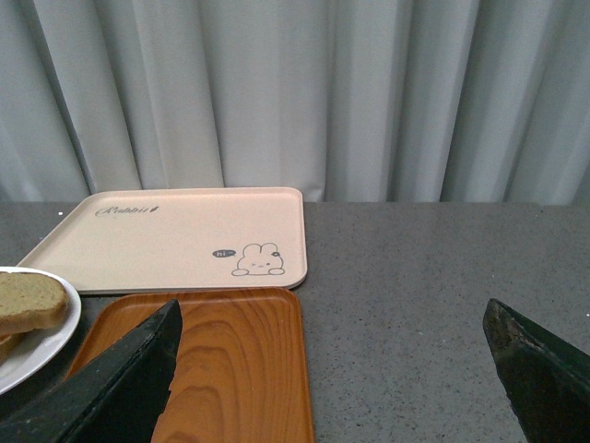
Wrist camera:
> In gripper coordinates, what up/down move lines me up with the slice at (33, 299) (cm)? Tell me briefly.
Move 17.4 cm down.
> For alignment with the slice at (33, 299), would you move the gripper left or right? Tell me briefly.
The slice at (33, 299) lies to the gripper's left.
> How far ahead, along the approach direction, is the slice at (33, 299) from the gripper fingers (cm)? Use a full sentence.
In the gripper's forward direction, the gap from the tips to the slice at (33, 299) measures 19.8 cm.
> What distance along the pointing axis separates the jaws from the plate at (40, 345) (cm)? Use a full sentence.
Along the gripper's pointing direction, the plate at (40, 345) lies ahead of the fingertips by 18.0 cm.
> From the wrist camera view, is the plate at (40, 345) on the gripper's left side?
yes
